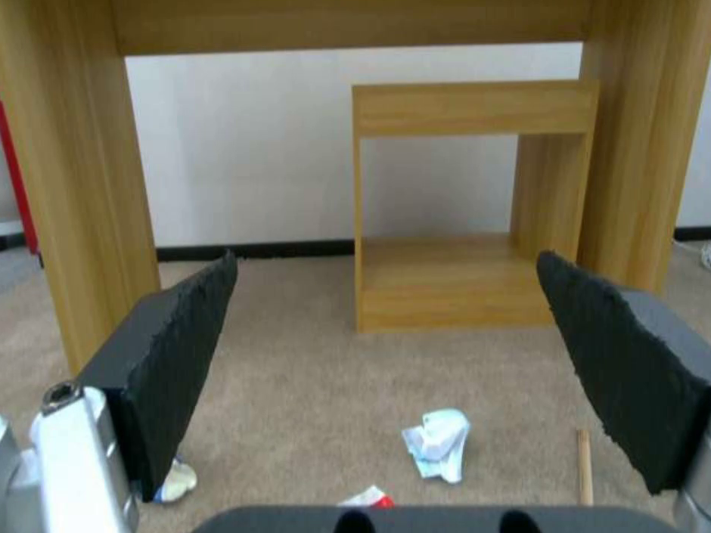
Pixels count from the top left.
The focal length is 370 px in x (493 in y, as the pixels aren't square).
Q: What's the camera depth reading for the surface at (303, 407)?
[1] 48.2 cm
[2] 28.7 cm
[3] 80.8 cm
[4] 17.1 cm
A: [3] 80.8 cm
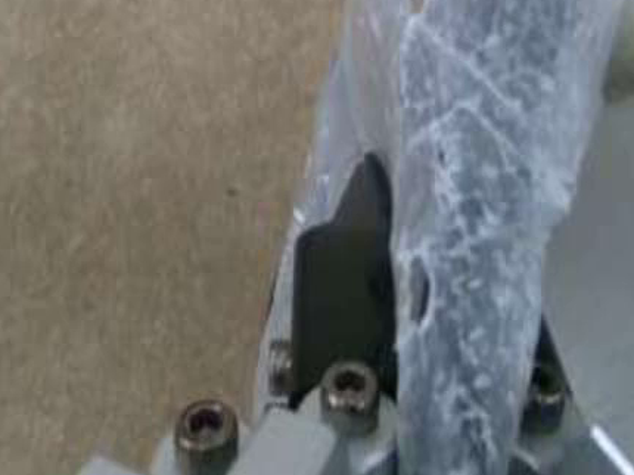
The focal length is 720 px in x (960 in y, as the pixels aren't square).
Q: What's the camera depth reading for the surface at (242, 136)?
[1] 171.5 cm
[2] 322.7 cm
[3] 48.5 cm
[4] 91.2 cm
A: [3] 48.5 cm
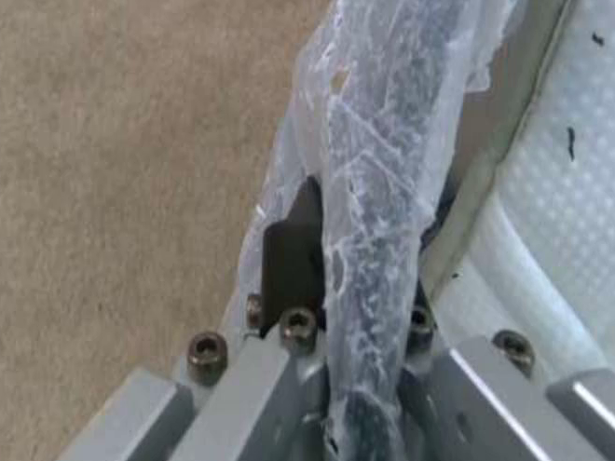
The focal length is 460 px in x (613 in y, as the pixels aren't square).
Q: What's the camera depth reading for the surface at (46, 328)?
[1] 174.5 cm
[2] 103.5 cm
[3] 61.3 cm
[4] 36.4 cm
A: [4] 36.4 cm
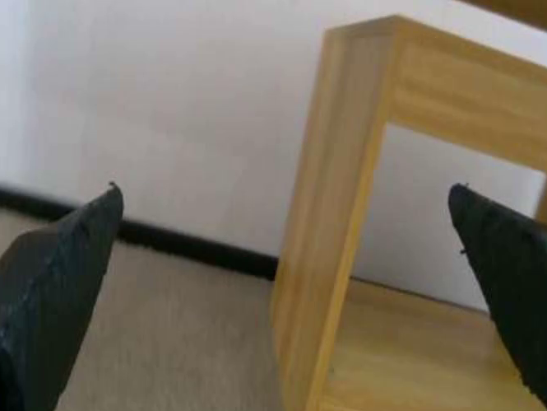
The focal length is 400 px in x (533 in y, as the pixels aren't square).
Q: What's the camera depth reading for the surface at (51, 71)?
[1] 94.9 cm
[2] 184.3 cm
A: [1] 94.9 cm
